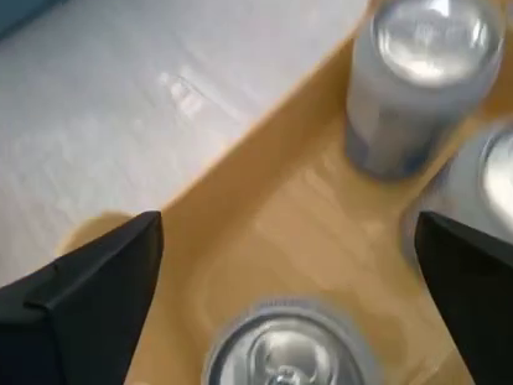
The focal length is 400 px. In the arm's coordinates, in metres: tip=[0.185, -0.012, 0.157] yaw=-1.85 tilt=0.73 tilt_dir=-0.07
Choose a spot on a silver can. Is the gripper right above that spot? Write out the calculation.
Silver can: pixel (429, 40)
Where the gripper would land: (321, 279)
Error right in the picture ≈ 0.055 m
Error up in the picture ≈ 0.091 m
Picture right, in the arm's axes = (cos(yaw), sin(yaw)) = (cos(-1.85), sin(-1.85)) = (-0.276, -0.961)
Picture up, in the arm's axes = (-sin(yaw), cos(yaw)) = (0.961, -0.276)
Move = error right × picture right + error up × picture up = 0.055 × (-0.276, -0.961) + 0.091 × (0.961, -0.276) = (0.072, -0.078) m
New position = tip + move = (0.185, -0.012) + (0.072, -0.078) = (0.257, -0.090) m
Distance to move = √(0.072² + (-0.078)²) = 0.106 m
Lined up (within 0.02 m)? 0.106 ≥ 0.02, so no
